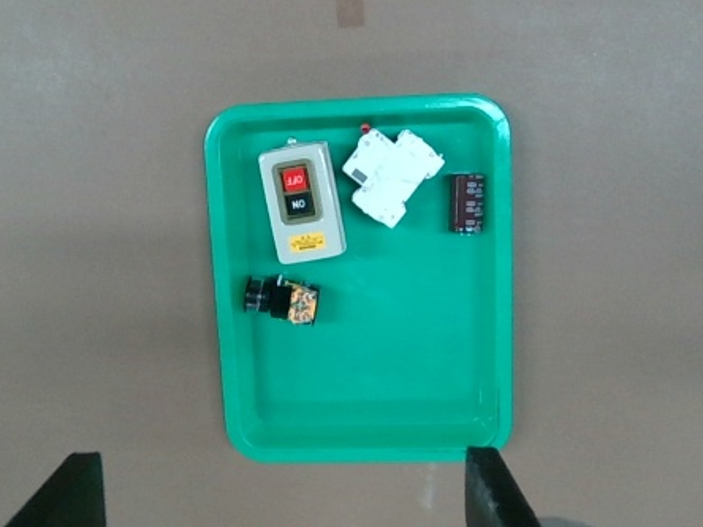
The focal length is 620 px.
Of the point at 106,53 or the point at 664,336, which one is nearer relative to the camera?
the point at 106,53

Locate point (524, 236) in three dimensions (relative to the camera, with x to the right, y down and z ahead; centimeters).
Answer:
(15.6, -2.5, 56.2)

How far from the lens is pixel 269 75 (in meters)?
0.54

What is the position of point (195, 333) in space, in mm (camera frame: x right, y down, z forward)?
(-151, 67, 593)

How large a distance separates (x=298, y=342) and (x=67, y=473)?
0.46 metres

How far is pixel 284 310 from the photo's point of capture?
1.828 feet

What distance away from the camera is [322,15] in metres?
0.53

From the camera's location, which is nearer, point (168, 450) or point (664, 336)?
point (664, 336)

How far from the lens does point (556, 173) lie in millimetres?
549

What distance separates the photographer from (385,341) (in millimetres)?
587

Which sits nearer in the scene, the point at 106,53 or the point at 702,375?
the point at 106,53

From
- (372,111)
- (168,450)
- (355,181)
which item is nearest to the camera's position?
(372,111)

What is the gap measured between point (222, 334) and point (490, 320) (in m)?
0.24

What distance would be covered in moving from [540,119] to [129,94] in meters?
0.37

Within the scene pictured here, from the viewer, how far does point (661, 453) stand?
1.971 feet

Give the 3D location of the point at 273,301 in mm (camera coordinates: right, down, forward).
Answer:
(-71, 34, 556)

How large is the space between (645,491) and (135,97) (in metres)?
0.61

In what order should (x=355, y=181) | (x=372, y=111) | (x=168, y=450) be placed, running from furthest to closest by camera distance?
(x=168, y=450) > (x=355, y=181) > (x=372, y=111)

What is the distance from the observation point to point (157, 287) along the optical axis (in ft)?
1.92

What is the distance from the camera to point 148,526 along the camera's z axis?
639 mm

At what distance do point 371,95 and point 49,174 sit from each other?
31.1cm

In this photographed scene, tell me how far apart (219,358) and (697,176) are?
46.7 cm

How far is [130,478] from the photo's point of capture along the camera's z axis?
0.63 m
